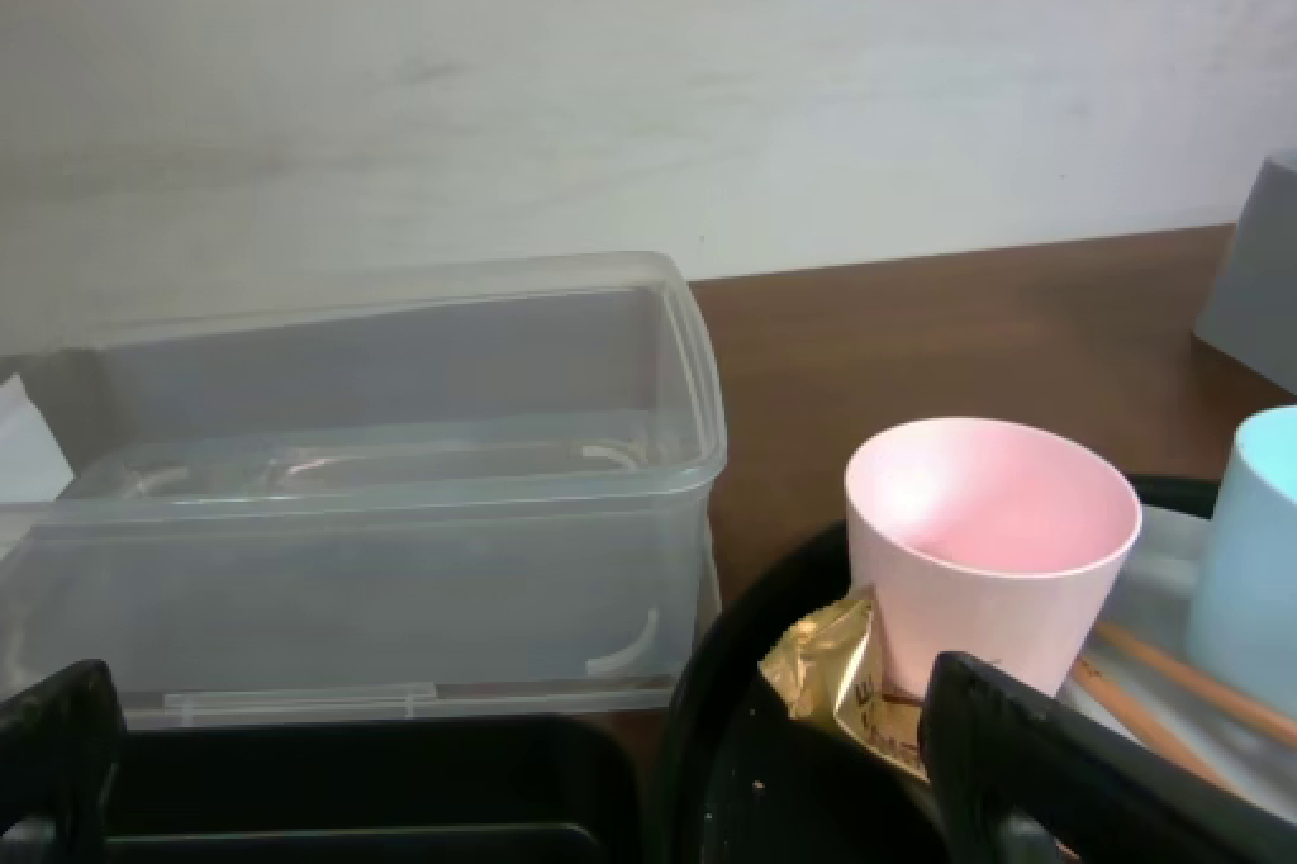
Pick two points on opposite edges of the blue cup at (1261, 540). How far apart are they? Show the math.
Actual size ~ 8.8 cm
Edge pixels: (1261, 414), (1261, 700)
Size in the image = 700 - 414 = 286 px
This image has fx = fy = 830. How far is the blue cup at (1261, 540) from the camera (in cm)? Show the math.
Distance = focal length * actual size / size in the image = 830 * 8.8 / 286 = 25.5 cm
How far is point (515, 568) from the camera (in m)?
0.267
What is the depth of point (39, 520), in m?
0.261
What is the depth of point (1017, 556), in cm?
26.7
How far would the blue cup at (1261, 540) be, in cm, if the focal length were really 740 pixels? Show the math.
Distance = focal length * actual size / size in the image = 740 * 8.8 / 286 = 22.8 cm
